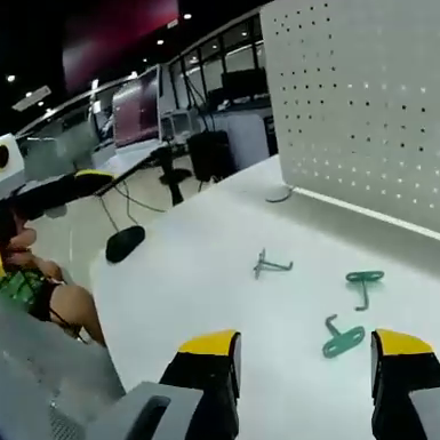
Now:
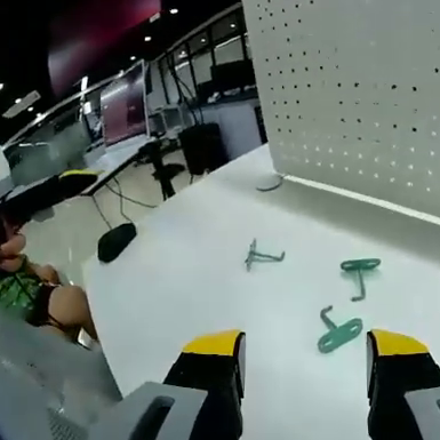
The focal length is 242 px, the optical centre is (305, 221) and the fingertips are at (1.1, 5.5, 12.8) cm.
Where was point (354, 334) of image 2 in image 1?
[356, 341]
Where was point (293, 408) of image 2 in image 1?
[296, 411]
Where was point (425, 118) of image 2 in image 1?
[432, 138]
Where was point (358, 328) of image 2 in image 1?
[360, 336]
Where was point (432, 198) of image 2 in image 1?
[436, 215]
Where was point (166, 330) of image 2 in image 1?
[169, 333]
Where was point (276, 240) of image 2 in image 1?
[284, 250]
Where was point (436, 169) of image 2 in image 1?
out of view
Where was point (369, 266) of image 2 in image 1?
[373, 278]
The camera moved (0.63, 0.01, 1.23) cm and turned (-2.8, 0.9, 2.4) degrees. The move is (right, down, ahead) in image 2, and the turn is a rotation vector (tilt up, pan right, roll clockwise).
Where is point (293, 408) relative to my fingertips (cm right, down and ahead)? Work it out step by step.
In image 1: (296, 411)
Lens distortion: too large to triangulate
Depth ≈ 15.3 cm
Right of the camera ≈ -1.0 cm
Down from the camera ≈ 15.2 cm
Offset = (right, down, depth) - fingertips = (-1.0, 15.2, 15.3) - (1.1, 5.5, 12.8) = (-2.1, 9.7, 2.5) cm
Is that point where the fingertips would close? no
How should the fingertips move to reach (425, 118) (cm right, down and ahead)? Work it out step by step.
In image 1: (432, 138)
Lens distortion: too large to triangulate
Depth ≈ 24.2 cm
Right of the camera ≈ 14.2 cm
Down from the camera ≈ -12.2 cm
Offset = (right, down, depth) - fingertips = (14.2, -12.2, 24.2) - (1.1, 5.5, 12.8) = (13.1, -17.7, 11.4) cm
Is that point where the fingertips would close? no
